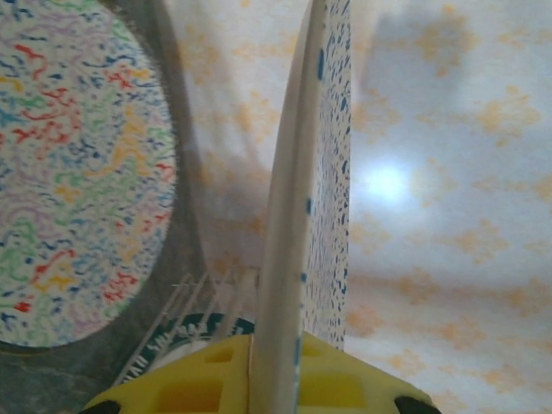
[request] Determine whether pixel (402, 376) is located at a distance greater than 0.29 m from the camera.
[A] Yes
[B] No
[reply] A
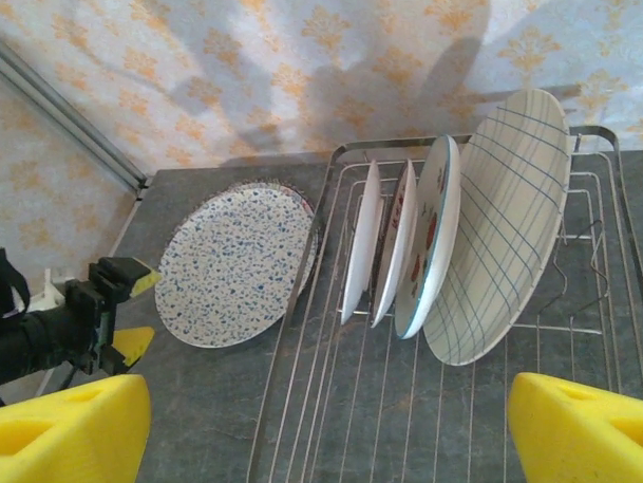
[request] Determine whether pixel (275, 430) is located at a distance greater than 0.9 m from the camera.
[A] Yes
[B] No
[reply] B
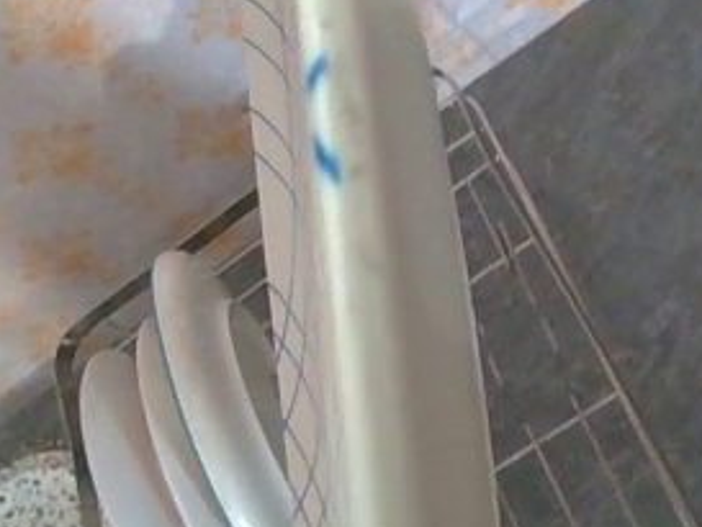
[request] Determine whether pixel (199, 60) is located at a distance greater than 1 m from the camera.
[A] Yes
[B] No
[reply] B
